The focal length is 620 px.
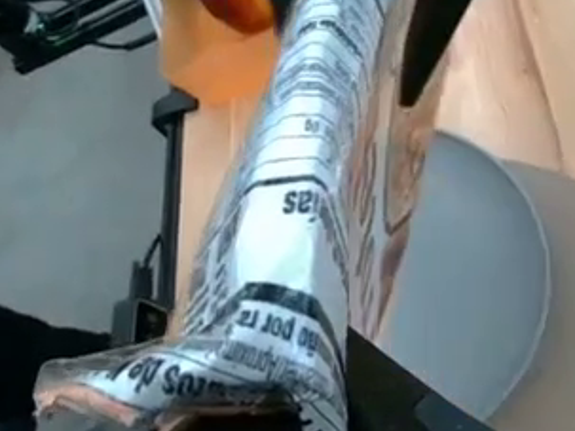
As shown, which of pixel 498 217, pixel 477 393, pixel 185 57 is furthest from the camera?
pixel 185 57

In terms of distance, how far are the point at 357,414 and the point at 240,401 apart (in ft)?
0.047

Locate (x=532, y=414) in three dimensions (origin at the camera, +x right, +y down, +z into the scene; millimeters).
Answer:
(153, 125, 388)

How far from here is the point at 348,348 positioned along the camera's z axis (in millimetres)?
87

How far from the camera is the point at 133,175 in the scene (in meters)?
1.886

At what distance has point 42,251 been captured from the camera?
6.342ft

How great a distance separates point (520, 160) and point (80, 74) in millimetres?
2084

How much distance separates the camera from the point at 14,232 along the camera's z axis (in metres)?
2.038

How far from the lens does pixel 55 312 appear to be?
1.790 m

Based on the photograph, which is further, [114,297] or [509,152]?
[114,297]

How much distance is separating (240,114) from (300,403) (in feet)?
1.844

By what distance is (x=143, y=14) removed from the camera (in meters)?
0.756

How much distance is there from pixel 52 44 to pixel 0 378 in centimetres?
47.3

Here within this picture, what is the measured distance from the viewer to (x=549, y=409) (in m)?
0.386

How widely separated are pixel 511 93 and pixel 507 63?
0.030m

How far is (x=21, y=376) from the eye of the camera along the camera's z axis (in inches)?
34.56

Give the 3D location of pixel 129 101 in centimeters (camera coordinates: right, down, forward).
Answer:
(-53.6, -38.5, 205.0)

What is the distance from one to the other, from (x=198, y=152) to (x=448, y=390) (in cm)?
34.1

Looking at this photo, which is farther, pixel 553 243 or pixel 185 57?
pixel 185 57

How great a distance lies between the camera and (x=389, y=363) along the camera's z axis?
82 millimetres

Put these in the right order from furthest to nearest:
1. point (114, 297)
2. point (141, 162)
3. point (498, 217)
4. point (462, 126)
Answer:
point (141, 162) → point (114, 297) → point (462, 126) → point (498, 217)

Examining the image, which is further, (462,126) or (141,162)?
(141,162)

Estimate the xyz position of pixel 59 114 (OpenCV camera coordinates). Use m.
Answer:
(-0.840, -0.370, 2.208)
